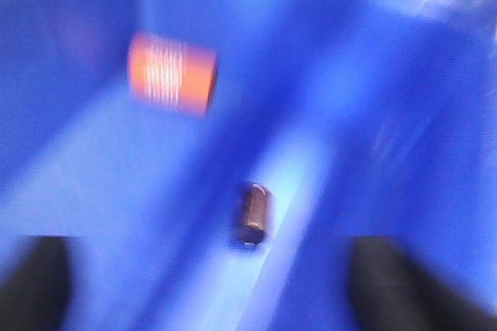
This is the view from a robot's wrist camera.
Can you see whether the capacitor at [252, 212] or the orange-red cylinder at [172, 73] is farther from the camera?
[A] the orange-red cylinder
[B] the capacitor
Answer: A
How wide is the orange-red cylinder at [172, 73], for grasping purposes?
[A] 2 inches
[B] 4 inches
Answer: B
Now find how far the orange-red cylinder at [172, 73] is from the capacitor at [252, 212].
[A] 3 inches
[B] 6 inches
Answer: B
